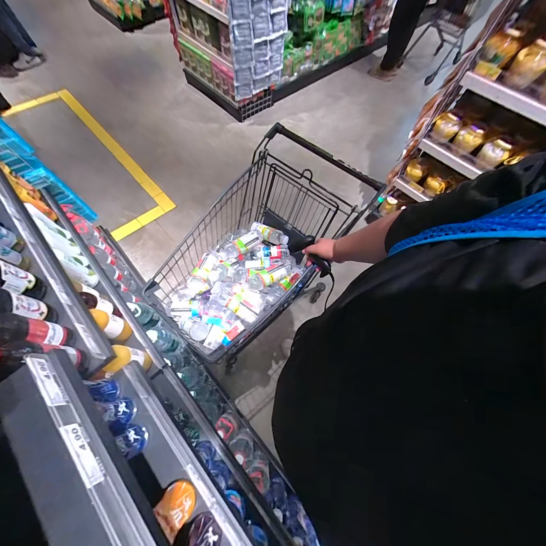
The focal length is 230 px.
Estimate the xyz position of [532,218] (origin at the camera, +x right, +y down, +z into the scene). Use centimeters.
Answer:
(22.5, -4.7, 20.0)

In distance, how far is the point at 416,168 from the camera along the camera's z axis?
1373mm

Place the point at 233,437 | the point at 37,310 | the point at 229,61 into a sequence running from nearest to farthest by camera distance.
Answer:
the point at 37,310
the point at 233,437
the point at 229,61

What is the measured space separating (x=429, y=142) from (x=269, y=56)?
1764 mm

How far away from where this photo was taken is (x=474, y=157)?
1142 millimetres

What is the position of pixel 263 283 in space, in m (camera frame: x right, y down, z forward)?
(-0.036, 0.039, 0.886)

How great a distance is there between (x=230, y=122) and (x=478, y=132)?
82.96 inches

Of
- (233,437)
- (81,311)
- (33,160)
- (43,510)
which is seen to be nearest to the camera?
(43,510)

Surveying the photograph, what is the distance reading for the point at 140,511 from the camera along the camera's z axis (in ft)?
1.066

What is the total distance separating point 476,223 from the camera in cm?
23.7

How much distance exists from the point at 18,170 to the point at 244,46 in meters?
1.875

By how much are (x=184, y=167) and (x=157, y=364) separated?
1.665 m

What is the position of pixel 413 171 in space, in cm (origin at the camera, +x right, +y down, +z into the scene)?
(84.9, -61.5, 139.1)

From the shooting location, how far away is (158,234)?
181.6 cm

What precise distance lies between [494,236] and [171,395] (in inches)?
38.50

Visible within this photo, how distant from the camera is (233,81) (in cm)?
204.0

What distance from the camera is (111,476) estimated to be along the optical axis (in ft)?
1.088

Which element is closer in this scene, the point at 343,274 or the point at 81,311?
the point at 81,311

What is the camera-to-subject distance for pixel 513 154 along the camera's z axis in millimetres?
1070

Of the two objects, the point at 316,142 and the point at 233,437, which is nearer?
the point at 233,437

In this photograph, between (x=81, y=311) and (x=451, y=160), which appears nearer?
(x=81, y=311)

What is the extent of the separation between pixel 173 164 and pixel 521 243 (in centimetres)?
220.5

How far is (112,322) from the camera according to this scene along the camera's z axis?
0.825 metres
